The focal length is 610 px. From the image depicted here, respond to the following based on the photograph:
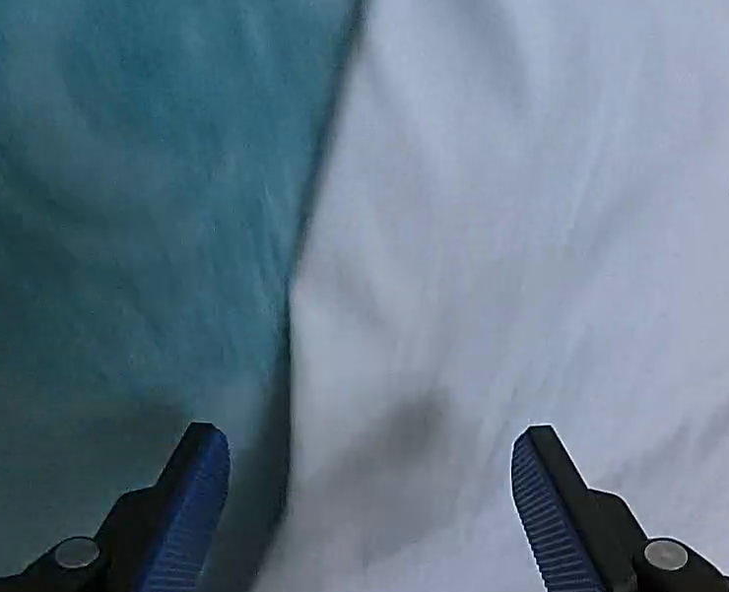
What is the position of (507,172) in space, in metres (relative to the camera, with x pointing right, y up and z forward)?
(0.031, 0.026, 0.126)

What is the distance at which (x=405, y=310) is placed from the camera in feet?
0.422

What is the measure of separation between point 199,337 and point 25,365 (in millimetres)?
40

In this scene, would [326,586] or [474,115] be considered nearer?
[474,115]

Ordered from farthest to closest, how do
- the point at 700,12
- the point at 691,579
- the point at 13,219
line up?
the point at 700,12, the point at 13,219, the point at 691,579

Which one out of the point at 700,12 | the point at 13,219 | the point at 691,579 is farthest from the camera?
the point at 700,12

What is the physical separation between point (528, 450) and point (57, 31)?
121 millimetres

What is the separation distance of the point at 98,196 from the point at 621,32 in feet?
0.400

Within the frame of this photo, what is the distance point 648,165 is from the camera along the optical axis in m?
0.132

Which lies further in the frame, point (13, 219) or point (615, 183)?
point (615, 183)

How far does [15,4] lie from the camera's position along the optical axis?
96 millimetres

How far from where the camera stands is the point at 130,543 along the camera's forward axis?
0.077 meters

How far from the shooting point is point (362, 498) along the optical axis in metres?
0.141

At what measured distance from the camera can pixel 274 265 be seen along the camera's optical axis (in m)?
0.121

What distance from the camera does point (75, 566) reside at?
0.070 m

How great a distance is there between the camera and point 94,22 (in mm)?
101

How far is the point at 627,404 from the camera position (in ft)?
0.497

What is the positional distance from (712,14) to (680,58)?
0.063ft

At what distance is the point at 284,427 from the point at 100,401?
0.041 metres

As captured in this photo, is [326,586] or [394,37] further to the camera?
[326,586]

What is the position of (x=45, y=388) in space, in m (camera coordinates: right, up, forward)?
(-0.068, -0.021, 0.117)

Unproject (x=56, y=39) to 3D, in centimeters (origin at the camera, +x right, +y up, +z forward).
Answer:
(-6.1, 5.0, 10.0)

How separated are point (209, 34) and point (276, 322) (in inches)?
2.35
